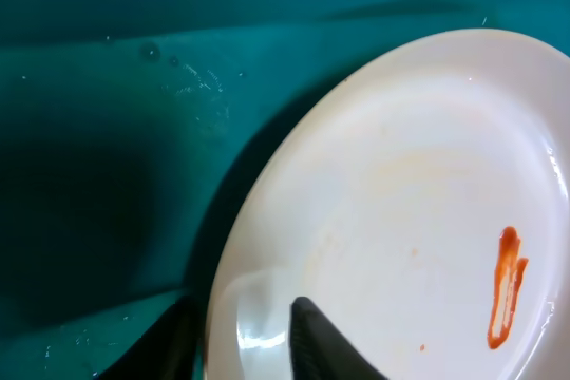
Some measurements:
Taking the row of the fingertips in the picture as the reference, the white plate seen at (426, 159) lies above it.
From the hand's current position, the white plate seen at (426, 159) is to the right.
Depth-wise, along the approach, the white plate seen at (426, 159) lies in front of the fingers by 1.3 inches.
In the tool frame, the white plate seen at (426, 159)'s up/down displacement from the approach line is 1.3 inches up.
